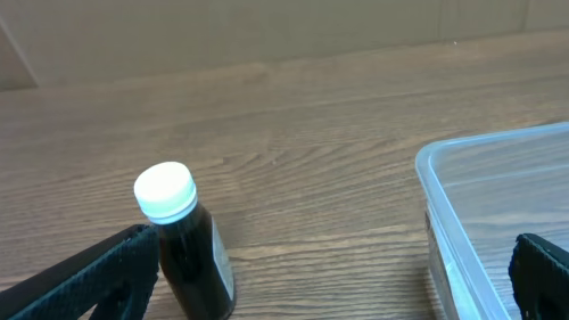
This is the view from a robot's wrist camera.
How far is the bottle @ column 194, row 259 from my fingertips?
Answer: Approximately 14.6 cm.
